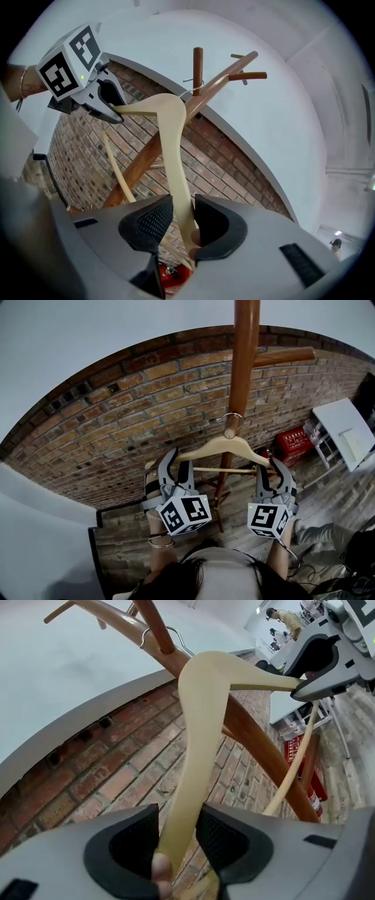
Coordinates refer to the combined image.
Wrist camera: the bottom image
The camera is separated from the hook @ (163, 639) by 11.3 centimetres.
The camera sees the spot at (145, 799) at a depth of 34.3 centimetres.
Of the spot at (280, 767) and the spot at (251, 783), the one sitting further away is the spot at (251, 783).
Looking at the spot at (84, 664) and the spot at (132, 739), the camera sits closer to the spot at (84, 664).
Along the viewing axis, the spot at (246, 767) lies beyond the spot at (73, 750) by 33.7 centimetres.
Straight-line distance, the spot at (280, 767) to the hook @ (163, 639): 21.0 centimetres.
